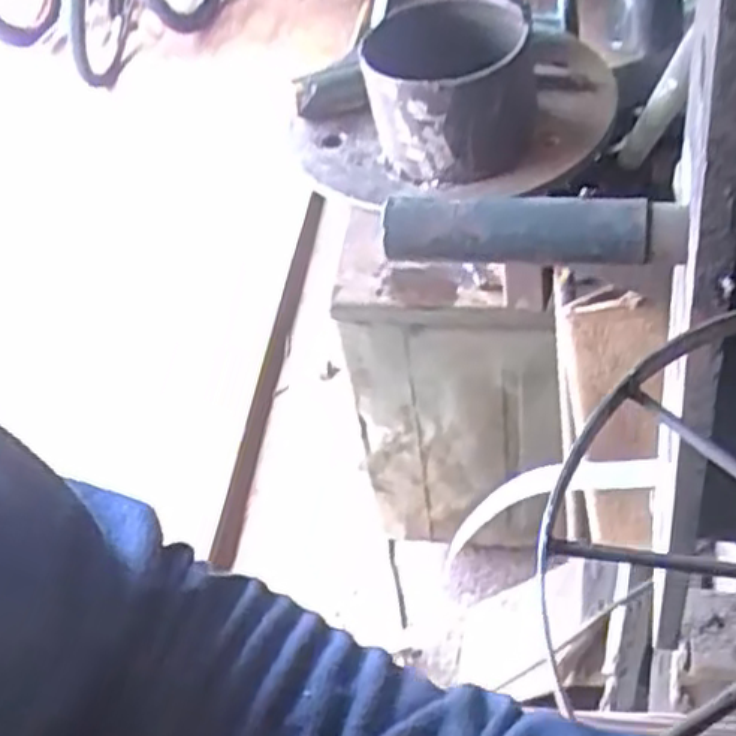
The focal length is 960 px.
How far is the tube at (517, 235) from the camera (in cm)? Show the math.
Opposite edges: (381, 229), (687, 233)
Real size ≈ 16.0 cm
Size in pixels = √((687 − 381)² + (233 − 229)²) = 306 px
Depth = focal length × real size / size in pixels = 960 × 16.0 / 306 = 50.2 cm
